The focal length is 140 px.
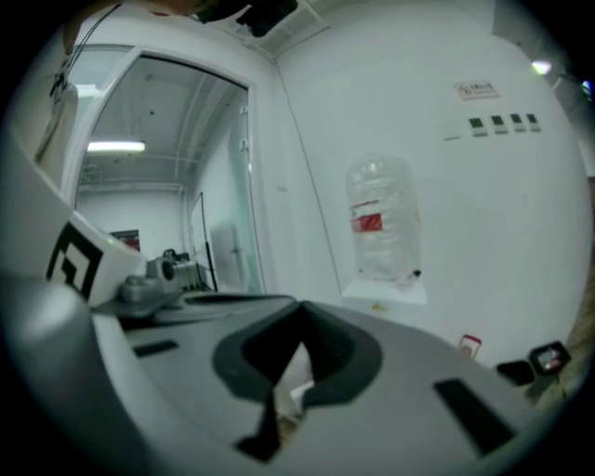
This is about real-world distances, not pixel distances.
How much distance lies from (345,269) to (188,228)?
4008mm

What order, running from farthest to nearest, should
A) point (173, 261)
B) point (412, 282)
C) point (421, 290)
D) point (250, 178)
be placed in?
point (173, 261), point (250, 178), point (412, 282), point (421, 290)

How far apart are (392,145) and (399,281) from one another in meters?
0.60

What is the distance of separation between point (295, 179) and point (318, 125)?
0.39m

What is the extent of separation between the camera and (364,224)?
1.458 ft

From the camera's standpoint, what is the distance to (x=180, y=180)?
2980 millimetres

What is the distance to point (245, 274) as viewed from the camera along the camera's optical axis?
1.38 meters

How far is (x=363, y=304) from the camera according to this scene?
0.43 metres

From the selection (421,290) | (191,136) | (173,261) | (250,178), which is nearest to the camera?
(421,290)

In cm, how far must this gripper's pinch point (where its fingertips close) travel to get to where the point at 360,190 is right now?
45.5

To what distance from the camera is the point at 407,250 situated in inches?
14.61

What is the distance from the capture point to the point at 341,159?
69.3 cm

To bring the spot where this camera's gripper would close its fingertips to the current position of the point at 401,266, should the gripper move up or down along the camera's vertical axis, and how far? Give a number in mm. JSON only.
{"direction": "down", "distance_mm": 47}

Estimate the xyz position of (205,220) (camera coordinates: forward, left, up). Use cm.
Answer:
(244.5, 181.8, 27.5)

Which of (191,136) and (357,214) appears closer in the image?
(357,214)

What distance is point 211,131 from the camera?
84.84 inches

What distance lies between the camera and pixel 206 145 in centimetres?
241.2

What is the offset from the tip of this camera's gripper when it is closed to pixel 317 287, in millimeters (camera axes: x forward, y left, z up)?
(759, -126, -288)

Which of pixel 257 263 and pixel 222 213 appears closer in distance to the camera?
pixel 257 263

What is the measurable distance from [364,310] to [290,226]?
2.178 ft

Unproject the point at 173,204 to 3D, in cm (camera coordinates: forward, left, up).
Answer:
(293.2, 331.1, 78.8)

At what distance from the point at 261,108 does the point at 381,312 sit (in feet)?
4.67

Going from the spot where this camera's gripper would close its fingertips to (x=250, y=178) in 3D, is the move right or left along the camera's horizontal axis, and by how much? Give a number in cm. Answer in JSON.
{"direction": "left", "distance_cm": 27.8}

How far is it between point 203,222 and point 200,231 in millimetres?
240

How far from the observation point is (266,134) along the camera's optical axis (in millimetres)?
856

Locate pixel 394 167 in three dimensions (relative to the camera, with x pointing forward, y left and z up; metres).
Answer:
(0.365, -0.300, 0.210)

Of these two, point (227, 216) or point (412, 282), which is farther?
point (227, 216)
